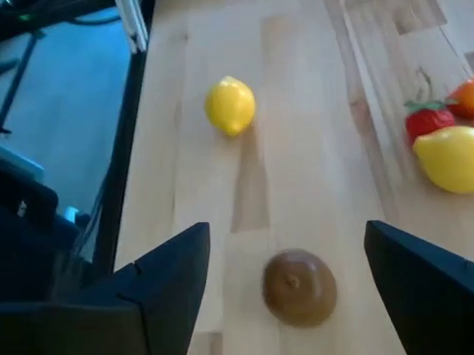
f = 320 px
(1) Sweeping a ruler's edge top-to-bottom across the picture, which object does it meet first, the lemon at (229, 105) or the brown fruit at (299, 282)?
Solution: The lemon
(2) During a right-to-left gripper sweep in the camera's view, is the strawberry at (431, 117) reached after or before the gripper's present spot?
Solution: Before
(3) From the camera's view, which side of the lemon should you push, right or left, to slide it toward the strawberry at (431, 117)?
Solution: Left
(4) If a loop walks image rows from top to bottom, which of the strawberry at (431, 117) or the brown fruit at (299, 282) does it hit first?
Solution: The strawberry
